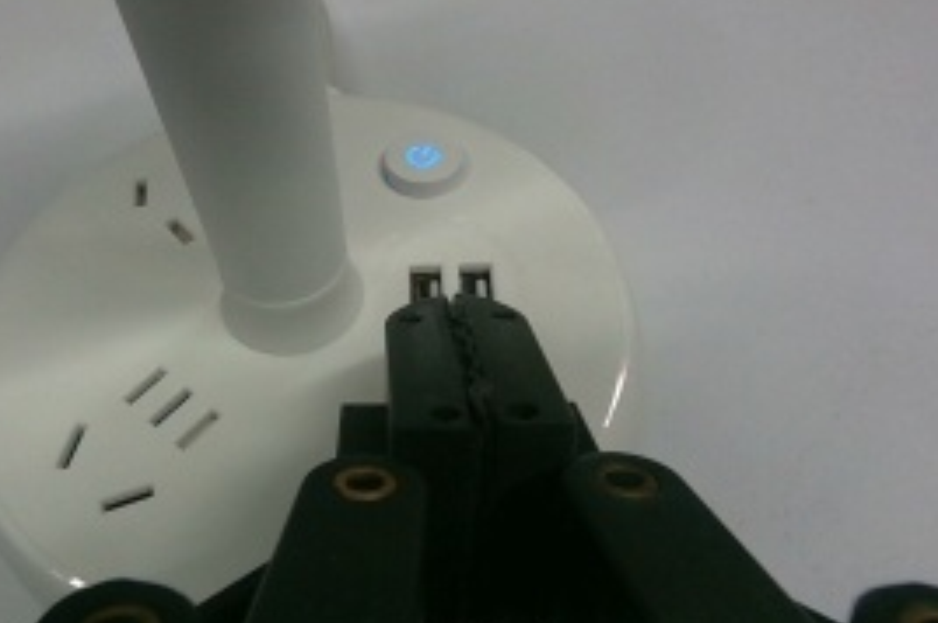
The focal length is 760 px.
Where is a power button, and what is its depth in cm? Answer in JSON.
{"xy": [421, 159], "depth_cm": 14.6}
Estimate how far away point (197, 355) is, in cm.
12.5
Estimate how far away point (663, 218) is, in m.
0.18
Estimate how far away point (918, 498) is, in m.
0.14
